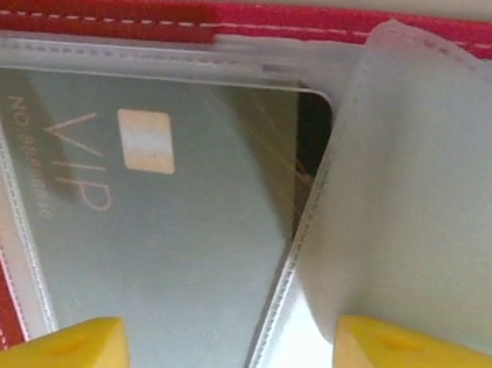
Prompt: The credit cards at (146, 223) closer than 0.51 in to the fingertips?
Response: No.

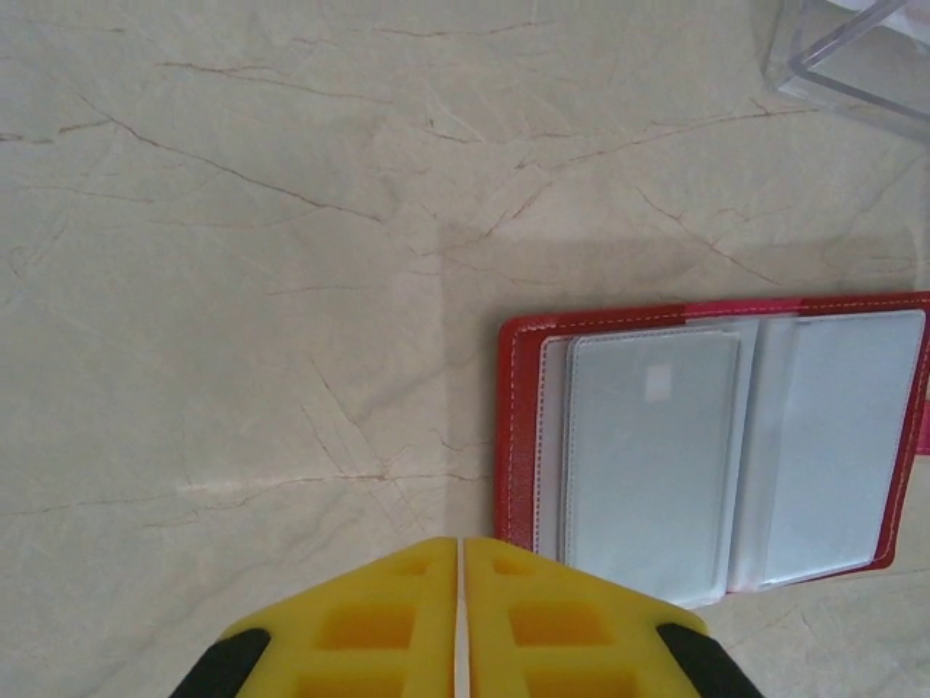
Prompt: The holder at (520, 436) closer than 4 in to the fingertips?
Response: Yes.

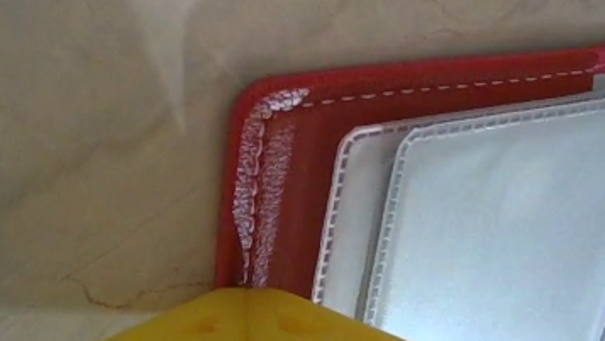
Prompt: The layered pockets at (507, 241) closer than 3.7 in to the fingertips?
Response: Yes.

